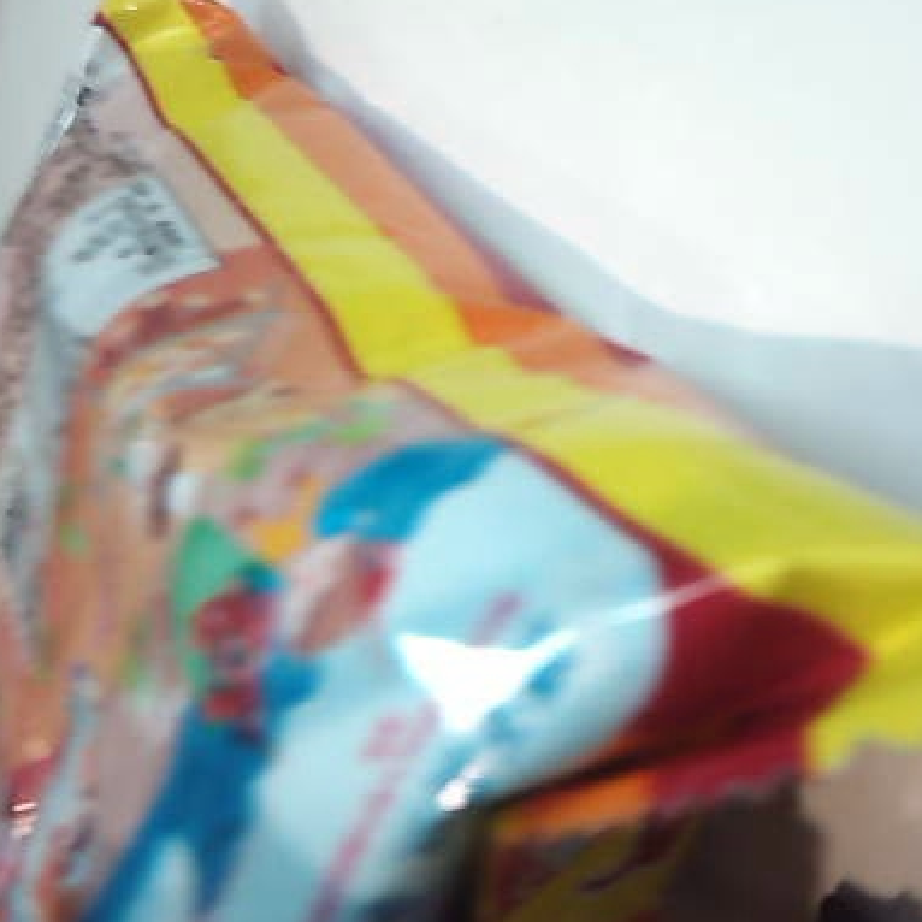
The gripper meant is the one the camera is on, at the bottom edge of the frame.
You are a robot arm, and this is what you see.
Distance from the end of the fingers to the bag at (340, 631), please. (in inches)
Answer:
1.5
